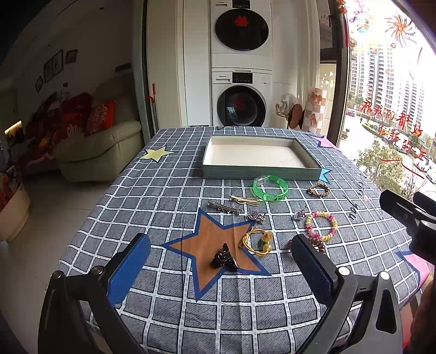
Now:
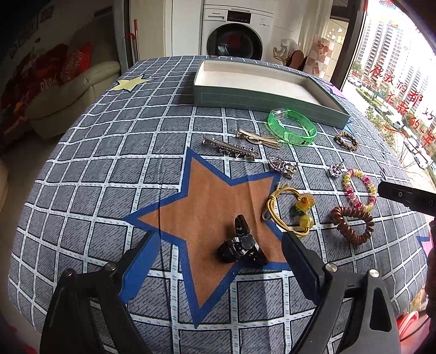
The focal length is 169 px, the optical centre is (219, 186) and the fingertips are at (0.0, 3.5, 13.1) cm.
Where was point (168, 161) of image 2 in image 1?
[187, 216]
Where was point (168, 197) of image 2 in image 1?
[187, 235]
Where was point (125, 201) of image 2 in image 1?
[162, 236]
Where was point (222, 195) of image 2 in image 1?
[217, 234]
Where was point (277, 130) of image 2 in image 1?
[257, 193]
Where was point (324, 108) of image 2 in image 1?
[300, 169]
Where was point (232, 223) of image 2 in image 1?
[221, 248]
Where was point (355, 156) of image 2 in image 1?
[324, 201]
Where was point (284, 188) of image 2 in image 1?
[255, 229]
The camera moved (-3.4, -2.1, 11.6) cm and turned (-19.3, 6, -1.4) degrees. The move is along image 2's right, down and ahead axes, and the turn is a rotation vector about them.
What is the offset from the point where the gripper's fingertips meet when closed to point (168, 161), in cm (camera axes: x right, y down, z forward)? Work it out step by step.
In image 1: (187, 216)
Lens distortion: small
Without the rotation = (187, 216) rotated by (19.3, -6, 1.4) degrees = (168, 157)
Shift in y = 157 - 161 = -4 px, too small to triangulate
Depth by eye ~ 16.9 cm
Right of the camera ~ -5.3 cm
Down from the camera ~ -2.5 cm
Offset = (right, down, depth) - fingertips = (-5.3, -2.5, 16.9) - (0.0, 3.5, 13.1) = (-5.3, -6.0, 3.8) cm
Between the fingers? no
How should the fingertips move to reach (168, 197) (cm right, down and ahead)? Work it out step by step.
In image 1: (187, 235)
Lens distortion: too large to triangulate
Depth by eye ~ 14.4 cm
Right of the camera ~ -4.6 cm
Down from the camera ~ 1.0 cm
Offset = (right, down, depth) - fingertips = (-4.6, 1.0, 14.4) - (0.0, 3.5, 13.1) = (-4.6, -2.5, 1.3) cm
Between the fingers? no
